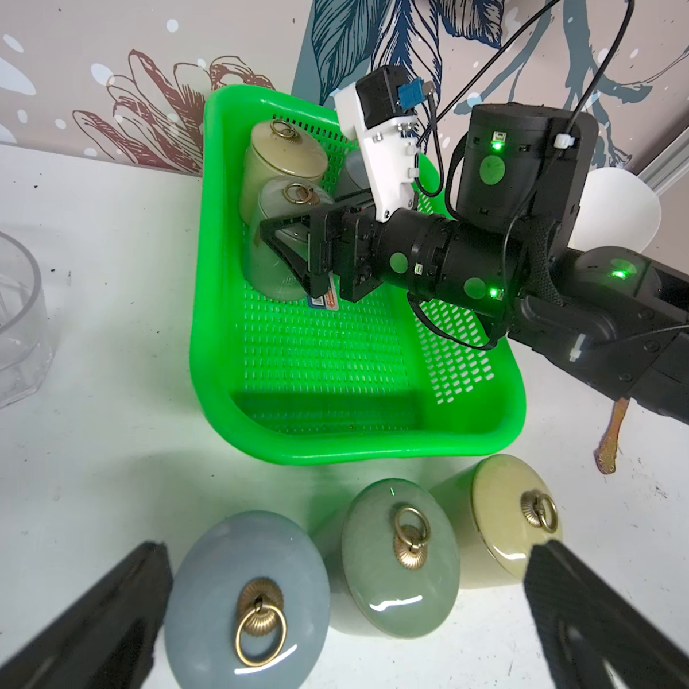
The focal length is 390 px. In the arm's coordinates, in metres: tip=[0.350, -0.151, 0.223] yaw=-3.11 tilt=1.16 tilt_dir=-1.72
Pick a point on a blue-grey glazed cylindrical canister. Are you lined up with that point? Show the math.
Blue-grey glazed cylindrical canister: pixel (248, 594)
Spot straight below the gripper: (257, 601)
Gap right in the image ≈ -0.003 m
Gap up in the image ≈ 0.002 m
Image right, in the arm's axes = (cos(yaw), sin(yaw)) = (cos(-3.11), sin(-3.11)) = (-1.000, -0.032)
Image up, in the arm's axes = (-sin(yaw), cos(yaw)) = (0.032, -1.000)
Move = gap right × image right + gap up × image up = -0.003 × (-1.000, -0.032) + 0.002 × (0.032, -1.000) = (0.003, -0.002) m
Target = tip + move = (0.350, -0.151) + (0.003, -0.002) = (0.353, -0.153) m
Distance to move = √(0.003² + (-0.002)²) = 0.004 m
Lined up (within 0.02 m)? 0.004 < 0.02, so yes
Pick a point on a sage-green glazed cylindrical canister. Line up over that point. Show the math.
Sage-green glazed cylindrical canister: pixel (386, 544)
Spot straight below the gripper: (257, 601)
Gap right in the image ≈ 0.071 m
Gap up in the image ≈ 0.029 m
Image right, in the arm's axes = (cos(yaw), sin(yaw)) = (cos(-3.11), sin(-3.11)) = (-1.000, -0.032)
Image up, in the arm's axes = (-sin(yaw), cos(yaw)) = (0.032, -1.000)
Move = gap right × image right + gap up × image up = 0.071 × (-1.000, -0.032) + 0.029 × (0.032, -1.000) = (-0.070, -0.031) m
Target = tip + move = (0.350, -0.151) + (-0.070, -0.031) = (0.280, -0.182) m
Distance to move = √((-0.070)² + (-0.031)²) = 0.077 m
Lined up before moving (within 0.02 m)? 0.077 ≥ 0.02, so no
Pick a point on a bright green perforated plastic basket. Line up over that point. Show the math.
Bright green perforated plastic basket: pixel (317, 386)
Spot straight below the gripper: (257, 601)
Gap right in the image ≈ 0.050 m
Gap up in the image ≈ 0.167 m
Image right, in the arm's axes = (cos(yaw), sin(yaw)) = (cos(-3.11), sin(-3.11)) = (-1.000, -0.032)
Image up, in the arm's axes = (-sin(yaw), cos(yaw)) = (0.032, -1.000)
Move = gap right × image right + gap up × image up = 0.050 × (-1.000, -0.032) + 0.167 × (0.032, -1.000) = (-0.045, -0.169) m
Target = tip + move = (0.350, -0.151) + (-0.045, -0.169) = (0.305, -0.320) m
Distance to move = √((-0.045)² + (-0.169)²) = 0.175 m
Lined up before moving (within 0.02 m)? 0.175 ≥ 0.02, so no
